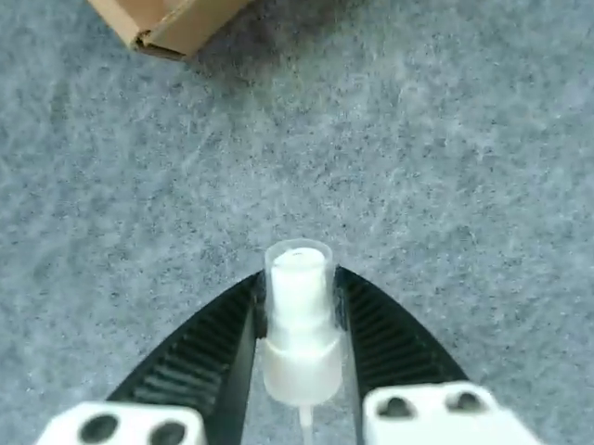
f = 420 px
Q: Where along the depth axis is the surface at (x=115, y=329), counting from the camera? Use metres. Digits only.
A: 0.182
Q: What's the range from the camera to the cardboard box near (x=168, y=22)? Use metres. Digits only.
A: 0.107
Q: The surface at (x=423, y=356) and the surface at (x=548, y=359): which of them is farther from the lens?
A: surface at (x=548, y=359)
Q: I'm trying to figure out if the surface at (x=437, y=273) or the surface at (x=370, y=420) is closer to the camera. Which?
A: surface at (x=370, y=420)
